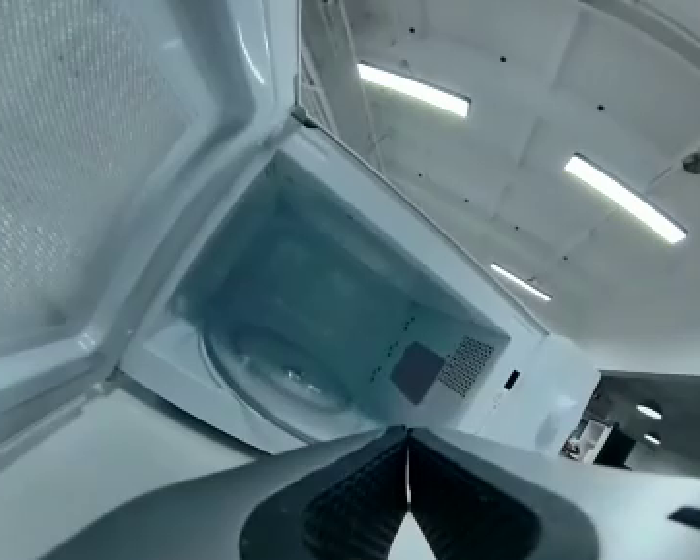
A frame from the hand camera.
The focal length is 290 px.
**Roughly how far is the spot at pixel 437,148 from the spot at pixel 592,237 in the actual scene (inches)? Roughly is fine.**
93 in.

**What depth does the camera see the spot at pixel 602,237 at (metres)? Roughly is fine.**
2.71 m.

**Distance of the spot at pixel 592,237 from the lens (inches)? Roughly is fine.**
112 in.

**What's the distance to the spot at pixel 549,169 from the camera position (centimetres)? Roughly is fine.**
268 cm.

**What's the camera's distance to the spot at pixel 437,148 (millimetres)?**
3630 mm.

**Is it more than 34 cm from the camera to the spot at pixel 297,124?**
No.

